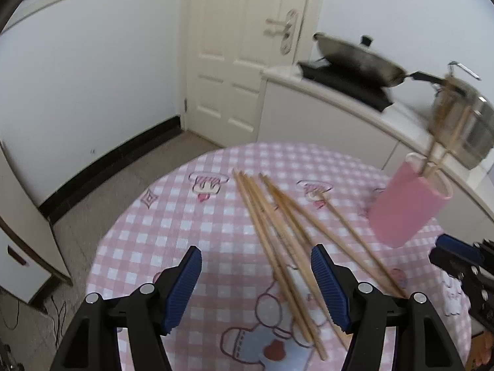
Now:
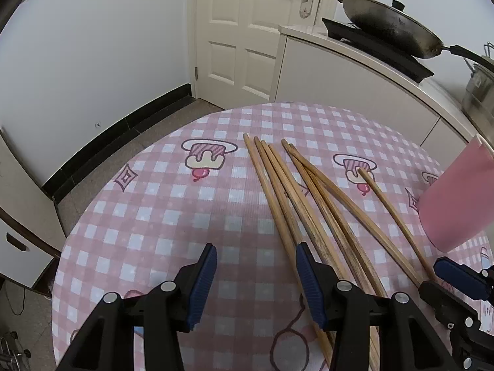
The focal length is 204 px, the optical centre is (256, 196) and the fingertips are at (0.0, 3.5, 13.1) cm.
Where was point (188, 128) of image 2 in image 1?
[192, 164]
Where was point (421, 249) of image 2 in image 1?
[368, 245]
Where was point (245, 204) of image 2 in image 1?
[235, 216]
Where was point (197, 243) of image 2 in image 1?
[204, 242]
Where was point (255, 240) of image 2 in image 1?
[242, 237]
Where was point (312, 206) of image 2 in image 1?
[280, 217]
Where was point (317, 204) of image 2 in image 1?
[283, 216]
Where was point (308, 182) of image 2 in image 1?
[277, 201]
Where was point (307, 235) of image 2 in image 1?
[275, 235]
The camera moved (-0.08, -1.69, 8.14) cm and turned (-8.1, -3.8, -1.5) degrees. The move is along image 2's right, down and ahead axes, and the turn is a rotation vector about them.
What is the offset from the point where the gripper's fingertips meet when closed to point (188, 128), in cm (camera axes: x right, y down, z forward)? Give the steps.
In image 1: (192, 164)
Lens distortion: too large to triangulate
Depth ~ 20.0 cm
Right of the camera ~ -7.3 cm
Down from the camera ~ -7.2 cm
From the fingertips = (right, down, depth) - fingertips = (-7.3, -7.2, 20.0) - (0.0, 3.5, 13.1) = (-7.3, -10.7, 6.9) cm
If I closed now, would that point be between the fingertips? no
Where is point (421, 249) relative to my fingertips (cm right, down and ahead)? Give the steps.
In image 1: (368, 245)
Lens distortion: too large to triangulate
Depth ~ 14.5 cm
Right of the camera ~ 16.0 cm
Down from the camera ~ 5.1 cm
From the fingertips = (right, down, depth) - fingertips = (16.0, 5.1, 14.5) - (0.0, 3.5, 13.1) = (16.0, 1.6, 1.4) cm
If I closed now, would that point be between the fingertips? no
